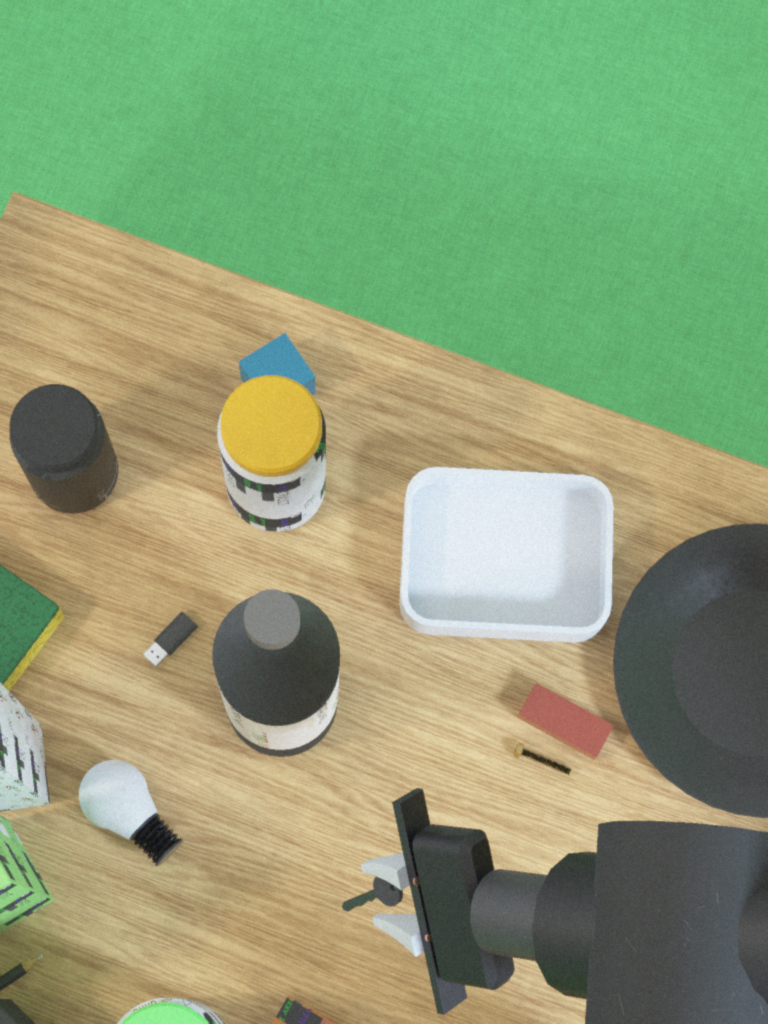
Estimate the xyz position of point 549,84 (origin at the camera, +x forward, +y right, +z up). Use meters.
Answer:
(2.141, 0.180, 0.464)

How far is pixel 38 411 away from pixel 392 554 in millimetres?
269

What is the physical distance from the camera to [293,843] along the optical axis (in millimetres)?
1327

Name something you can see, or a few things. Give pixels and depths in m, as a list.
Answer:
- jar [273, 452]: 1.234 m
- bolt [540, 759]: 1.339 m

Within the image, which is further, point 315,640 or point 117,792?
point 117,792

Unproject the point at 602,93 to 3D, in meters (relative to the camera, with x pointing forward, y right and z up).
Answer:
(2.140, 0.237, 0.454)

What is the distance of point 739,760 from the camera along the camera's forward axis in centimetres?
134.4

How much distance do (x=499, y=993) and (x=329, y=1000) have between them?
0.113 meters

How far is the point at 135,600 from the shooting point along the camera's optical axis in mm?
1364

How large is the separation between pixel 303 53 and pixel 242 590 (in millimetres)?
949

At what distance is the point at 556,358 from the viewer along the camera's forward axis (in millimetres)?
2064

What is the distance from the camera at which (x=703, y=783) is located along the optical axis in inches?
52.31

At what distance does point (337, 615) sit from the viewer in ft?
4.482

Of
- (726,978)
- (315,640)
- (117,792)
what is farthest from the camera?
(117,792)

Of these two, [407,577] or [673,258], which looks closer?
[407,577]

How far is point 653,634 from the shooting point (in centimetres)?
135.9

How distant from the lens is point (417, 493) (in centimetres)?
138.6

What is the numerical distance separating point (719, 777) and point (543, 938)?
362mm
